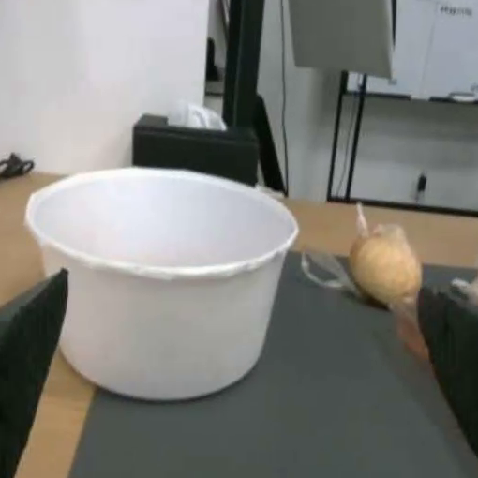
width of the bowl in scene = 177 mm
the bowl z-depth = 294 mm
